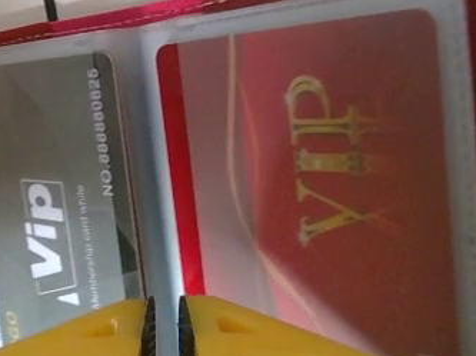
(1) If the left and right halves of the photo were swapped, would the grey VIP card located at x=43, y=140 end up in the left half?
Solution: no
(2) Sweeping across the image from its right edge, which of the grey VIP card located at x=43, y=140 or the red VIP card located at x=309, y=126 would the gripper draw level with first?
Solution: the red VIP card
